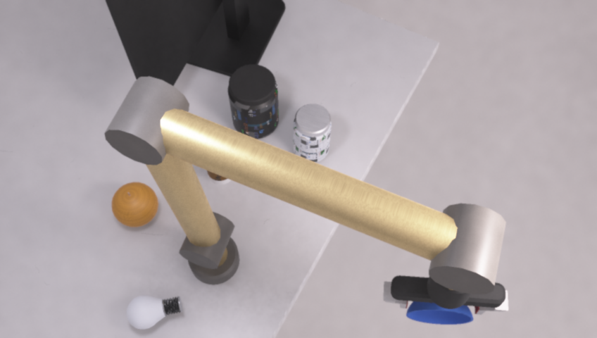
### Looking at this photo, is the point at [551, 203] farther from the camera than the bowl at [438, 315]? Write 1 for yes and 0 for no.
1

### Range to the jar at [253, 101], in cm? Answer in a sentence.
It's about 94.9 cm away.

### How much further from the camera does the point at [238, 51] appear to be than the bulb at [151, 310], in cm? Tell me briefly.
Looks like 27.7 cm.

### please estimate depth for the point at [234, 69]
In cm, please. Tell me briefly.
Looks like 111.6 cm.

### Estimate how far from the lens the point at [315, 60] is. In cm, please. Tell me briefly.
About 114.0 cm from the camera.

